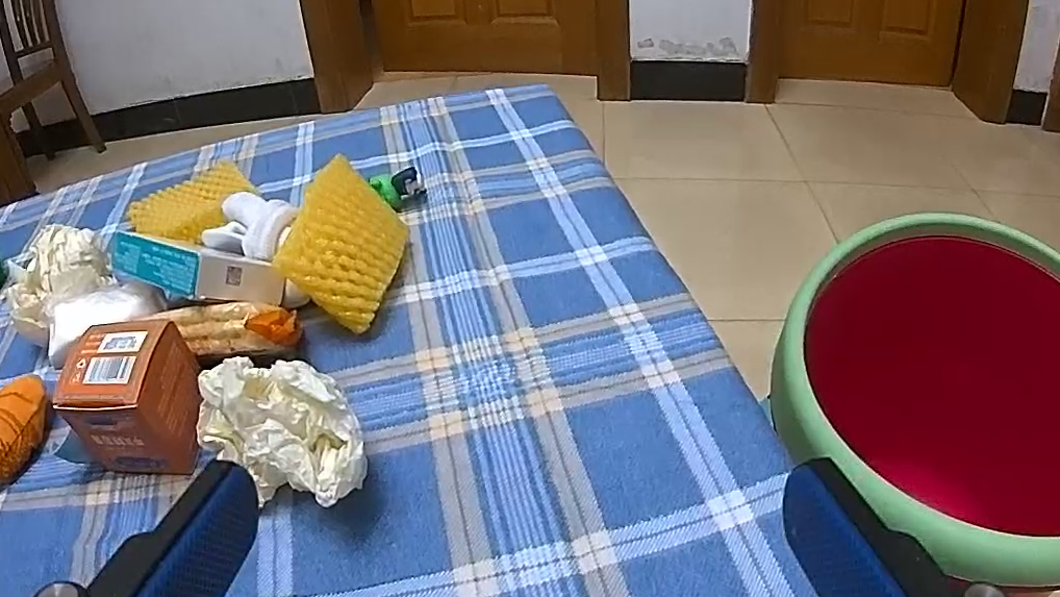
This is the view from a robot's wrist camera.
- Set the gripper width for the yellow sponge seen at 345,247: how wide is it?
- 52 mm
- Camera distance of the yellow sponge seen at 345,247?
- 274 mm
